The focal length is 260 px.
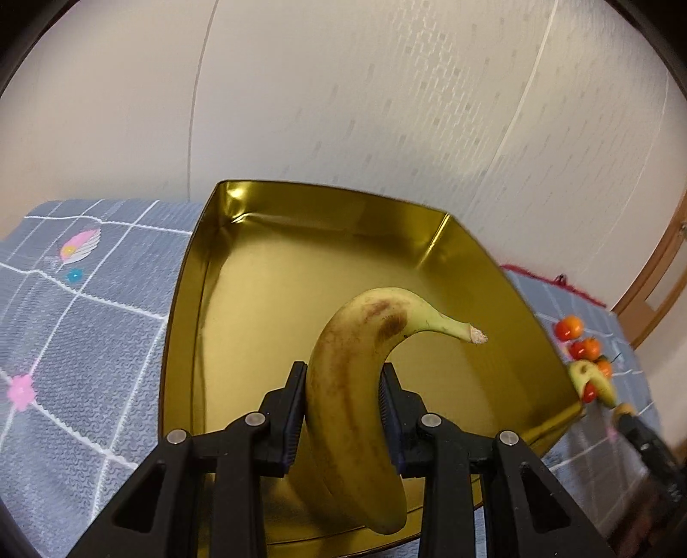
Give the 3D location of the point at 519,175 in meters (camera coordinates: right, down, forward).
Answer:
(0.264, -0.182, 0.293)

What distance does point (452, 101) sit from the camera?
23.2 centimetres

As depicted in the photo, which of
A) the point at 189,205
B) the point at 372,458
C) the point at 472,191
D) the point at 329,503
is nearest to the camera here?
the point at 372,458

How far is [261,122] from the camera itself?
0.253 meters

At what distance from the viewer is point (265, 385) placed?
0.151 meters

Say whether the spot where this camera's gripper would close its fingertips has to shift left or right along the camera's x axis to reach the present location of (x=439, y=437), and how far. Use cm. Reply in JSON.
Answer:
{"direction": "right", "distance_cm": 2.9}

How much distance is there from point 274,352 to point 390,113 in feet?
0.930

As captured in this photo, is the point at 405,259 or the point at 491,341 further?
the point at 405,259

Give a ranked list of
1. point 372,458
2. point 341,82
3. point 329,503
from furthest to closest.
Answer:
1. point 341,82
2. point 329,503
3. point 372,458

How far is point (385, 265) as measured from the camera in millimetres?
272

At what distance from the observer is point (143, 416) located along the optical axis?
0.113 m

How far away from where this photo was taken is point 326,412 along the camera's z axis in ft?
0.285

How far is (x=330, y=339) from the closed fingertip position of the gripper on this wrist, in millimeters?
31

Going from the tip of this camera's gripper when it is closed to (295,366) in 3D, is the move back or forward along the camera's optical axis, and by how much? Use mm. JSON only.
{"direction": "back", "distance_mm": 23}

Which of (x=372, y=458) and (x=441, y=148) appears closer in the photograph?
(x=372, y=458)

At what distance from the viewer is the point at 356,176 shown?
310 millimetres

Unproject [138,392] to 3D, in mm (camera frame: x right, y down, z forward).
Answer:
(-126, 58, 121)

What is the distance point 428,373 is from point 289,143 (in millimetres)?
289

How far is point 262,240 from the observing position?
0.813 ft

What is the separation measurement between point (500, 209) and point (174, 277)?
428 millimetres

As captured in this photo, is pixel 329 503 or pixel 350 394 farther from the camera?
pixel 329 503

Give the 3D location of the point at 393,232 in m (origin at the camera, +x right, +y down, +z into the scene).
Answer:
(0.057, -0.072, 0.278)

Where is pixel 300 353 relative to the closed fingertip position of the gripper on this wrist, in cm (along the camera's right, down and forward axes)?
(-2.7, 0.3, 4.5)

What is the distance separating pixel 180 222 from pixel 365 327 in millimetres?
245

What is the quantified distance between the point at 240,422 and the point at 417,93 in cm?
34.1

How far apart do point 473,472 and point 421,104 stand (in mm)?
339

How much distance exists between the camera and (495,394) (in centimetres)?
18.9
